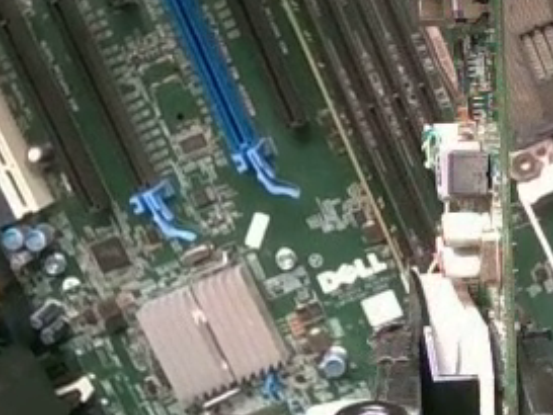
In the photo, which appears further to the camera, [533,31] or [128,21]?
[128,21]

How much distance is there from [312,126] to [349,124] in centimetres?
1.7

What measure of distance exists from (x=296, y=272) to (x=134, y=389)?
80 mm

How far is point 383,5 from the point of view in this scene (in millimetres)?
284

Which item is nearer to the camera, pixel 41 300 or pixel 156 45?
pixel 156 45

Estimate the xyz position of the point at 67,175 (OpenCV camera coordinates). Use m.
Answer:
(-0.075, -0.013, 0.310)

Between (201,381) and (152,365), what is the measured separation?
2.4 centimetres

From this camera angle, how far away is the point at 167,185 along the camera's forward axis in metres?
0.31

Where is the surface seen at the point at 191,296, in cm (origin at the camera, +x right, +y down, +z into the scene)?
(-3.1, 3.3, 31.4)

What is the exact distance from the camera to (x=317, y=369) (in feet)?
1.06

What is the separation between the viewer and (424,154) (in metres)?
0.29

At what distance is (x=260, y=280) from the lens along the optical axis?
31.7 centimetres

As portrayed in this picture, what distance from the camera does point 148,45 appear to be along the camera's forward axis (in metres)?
0.30

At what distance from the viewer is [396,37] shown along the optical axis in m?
0.29

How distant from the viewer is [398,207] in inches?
11.82

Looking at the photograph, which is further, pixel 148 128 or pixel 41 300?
pixel 41 300

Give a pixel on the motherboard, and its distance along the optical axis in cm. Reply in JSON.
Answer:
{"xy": [282, 96], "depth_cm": 29.1}

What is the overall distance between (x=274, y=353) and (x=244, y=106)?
94mm
